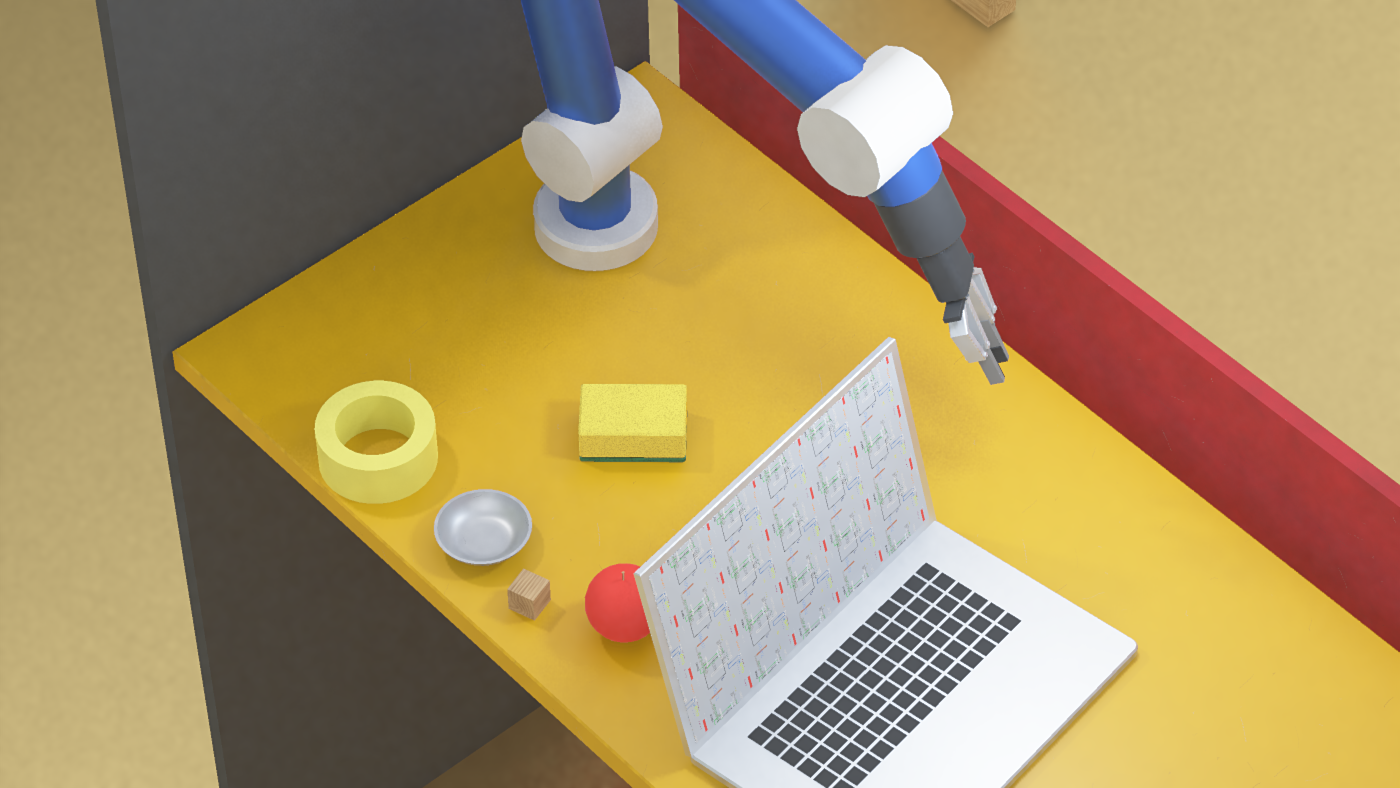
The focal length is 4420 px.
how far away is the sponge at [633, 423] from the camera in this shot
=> 4.20 m
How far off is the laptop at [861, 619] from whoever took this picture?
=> 4.07 m
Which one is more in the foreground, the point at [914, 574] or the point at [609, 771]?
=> the point at [914, 574]
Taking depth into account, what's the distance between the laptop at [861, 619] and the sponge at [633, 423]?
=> 0.31 m
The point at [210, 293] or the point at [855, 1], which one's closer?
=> the point at [210, 293]
